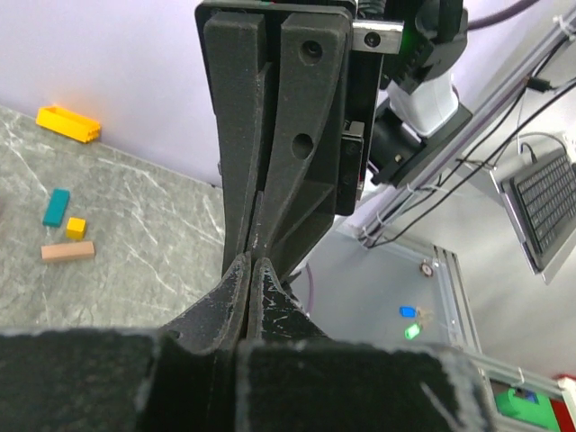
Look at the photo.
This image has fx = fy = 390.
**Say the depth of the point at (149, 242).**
692mm

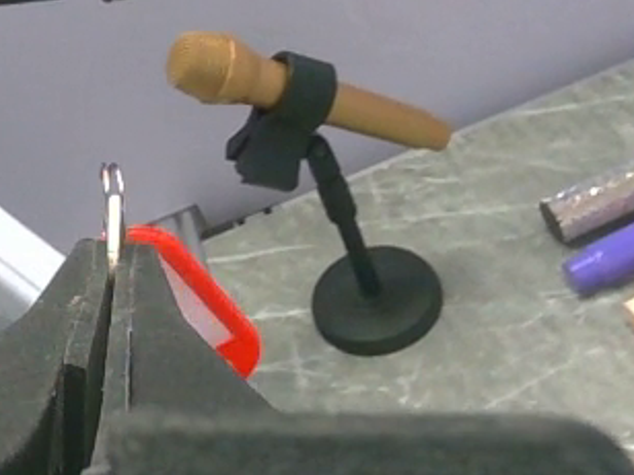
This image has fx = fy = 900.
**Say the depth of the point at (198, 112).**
869mm

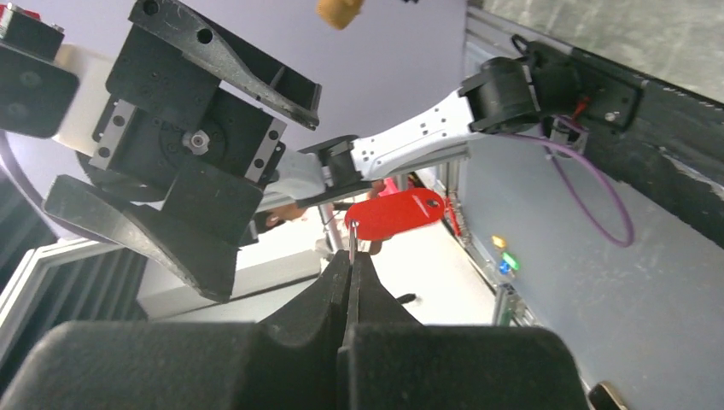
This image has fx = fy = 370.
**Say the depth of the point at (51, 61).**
194mm

